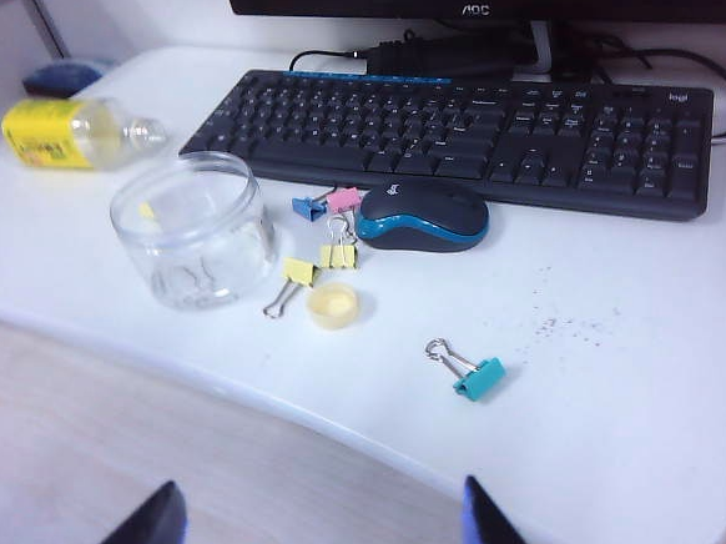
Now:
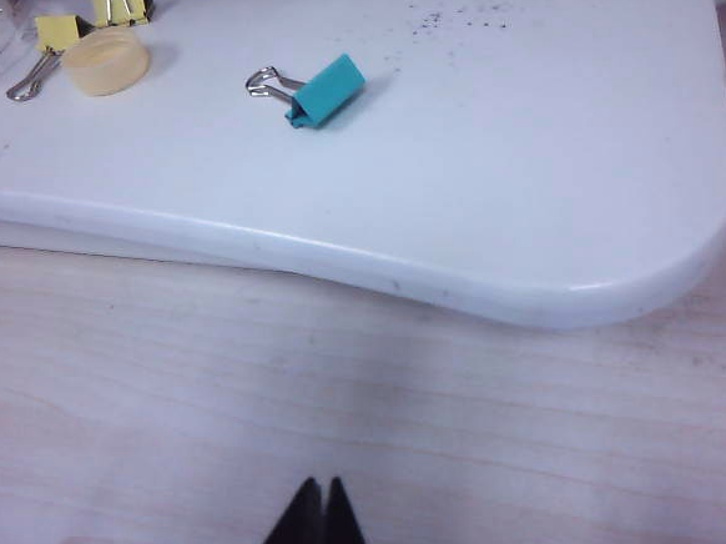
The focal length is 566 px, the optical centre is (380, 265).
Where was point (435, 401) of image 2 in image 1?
out of view
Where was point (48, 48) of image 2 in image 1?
[289, 278]
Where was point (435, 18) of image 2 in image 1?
[552, 323]
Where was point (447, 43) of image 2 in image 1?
[558, 348]
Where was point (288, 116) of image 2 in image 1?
[455, 387]
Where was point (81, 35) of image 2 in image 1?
[313, 276]
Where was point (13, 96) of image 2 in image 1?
[267, 313]
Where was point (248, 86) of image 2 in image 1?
[427, 351]
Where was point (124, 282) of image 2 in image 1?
[314, 448]
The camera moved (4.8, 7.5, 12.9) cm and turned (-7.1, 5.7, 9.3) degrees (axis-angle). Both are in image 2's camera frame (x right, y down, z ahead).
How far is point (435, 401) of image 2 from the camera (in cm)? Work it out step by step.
In image 1: out of view, so can't triangulate
Depth ≈ 18.8 cm
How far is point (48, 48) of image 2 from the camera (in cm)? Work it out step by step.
In image 1: (289, 278)
Lens distortion: small
Corrected for the turn = (289, 278) rotated by (7.1, -5.7, -9.3) degrees = (228, 227)
Disparity in x = 228 - 48 = 180 px
Pixels from centre = 228 - 380 = -152 px
Depth = (focal length · move right - pixels from centre · move ahead) / disparity = (566 · 4.8 - (-152) · 12.9) / 180 = (2716.8 - (-1960.8)) / 180 = 4677.6 / 180 = 26.0 cm
